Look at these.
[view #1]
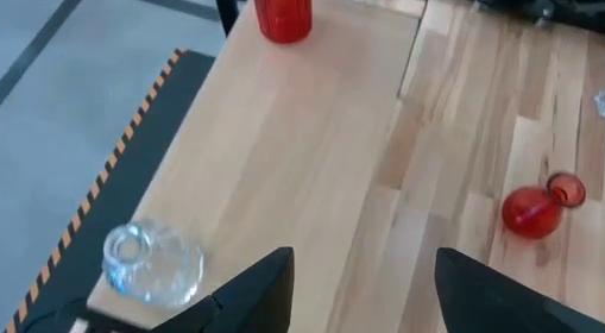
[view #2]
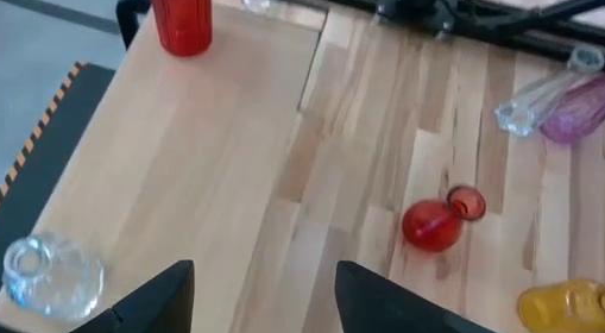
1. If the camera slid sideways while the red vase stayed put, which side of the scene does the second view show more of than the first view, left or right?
right
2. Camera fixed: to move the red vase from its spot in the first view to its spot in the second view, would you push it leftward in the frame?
yes
